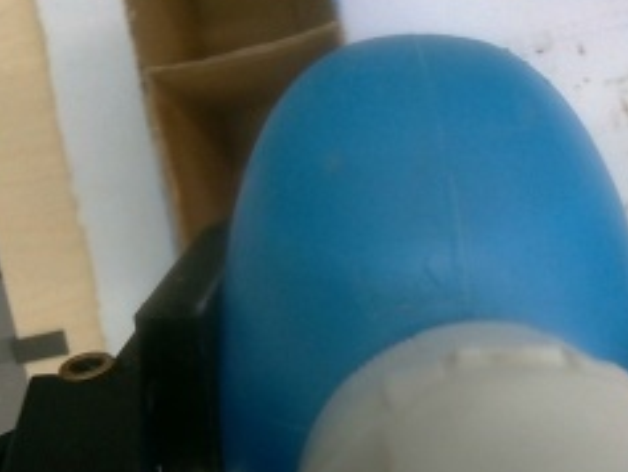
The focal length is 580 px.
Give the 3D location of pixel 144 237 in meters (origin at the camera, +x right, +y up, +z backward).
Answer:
(-0.131, -0.001, -0.462)

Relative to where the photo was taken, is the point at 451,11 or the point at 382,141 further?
the point at 451,11

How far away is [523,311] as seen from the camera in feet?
0.22

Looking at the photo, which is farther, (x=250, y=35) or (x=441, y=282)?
(x=250, y=35)

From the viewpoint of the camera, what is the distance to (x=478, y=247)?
7.0cm

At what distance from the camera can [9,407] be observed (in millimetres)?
1206

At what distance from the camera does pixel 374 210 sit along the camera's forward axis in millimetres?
73

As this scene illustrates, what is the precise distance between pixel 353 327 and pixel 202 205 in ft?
0.90

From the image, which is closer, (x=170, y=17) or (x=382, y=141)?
(x=382, y=141)

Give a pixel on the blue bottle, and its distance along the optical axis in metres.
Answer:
(438, 237), 0.070 metres

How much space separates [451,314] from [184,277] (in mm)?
41

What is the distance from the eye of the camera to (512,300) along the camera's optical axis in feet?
0.22

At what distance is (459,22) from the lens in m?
0.43

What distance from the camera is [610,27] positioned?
16.43 inches

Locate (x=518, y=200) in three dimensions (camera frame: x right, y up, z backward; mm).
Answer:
(27, 5, -73)

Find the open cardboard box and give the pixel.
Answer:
(223, 49)

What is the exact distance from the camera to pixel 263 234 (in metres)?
0.08

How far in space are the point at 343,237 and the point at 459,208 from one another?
15 millimetres
